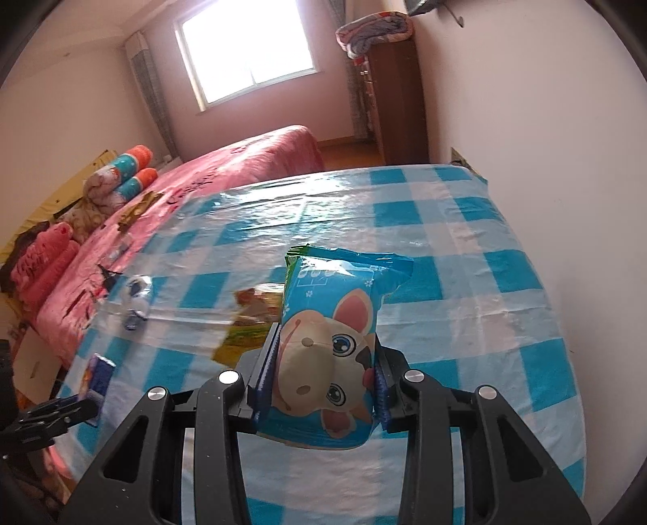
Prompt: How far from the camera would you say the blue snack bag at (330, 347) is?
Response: Somewhere near 8.9 centimetres.

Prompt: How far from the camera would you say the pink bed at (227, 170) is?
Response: Somewhere near 97.3 centimetres.

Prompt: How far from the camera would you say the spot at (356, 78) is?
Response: Somewhere near 186.0 centimetres.

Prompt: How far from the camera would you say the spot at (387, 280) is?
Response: Somewhere near 11.7 centimetres.

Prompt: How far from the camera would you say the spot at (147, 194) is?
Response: Somewhere near 108.4 centimetres.

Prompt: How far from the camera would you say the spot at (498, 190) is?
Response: Somewhere near 61.5 centimetres.

